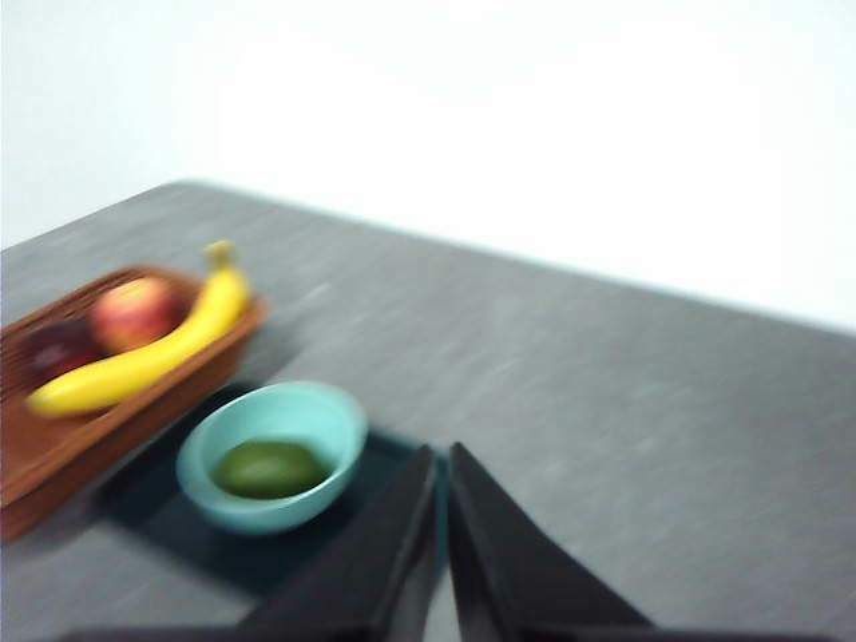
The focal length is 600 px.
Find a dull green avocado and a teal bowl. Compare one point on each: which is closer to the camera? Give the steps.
Dull green avocado: pixel (260, 468), depth ≈ 42.1 cm
Teal bowl: pixel (316, 415), depth ≈ 48.6 cm
Compare the depths: 42.1 < 48.6
Answer: dull green avocado
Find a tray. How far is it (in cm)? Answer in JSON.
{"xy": [51, 455], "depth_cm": 41.5}
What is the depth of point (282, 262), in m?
0.79
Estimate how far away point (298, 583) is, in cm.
7.5
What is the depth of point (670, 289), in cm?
73.9
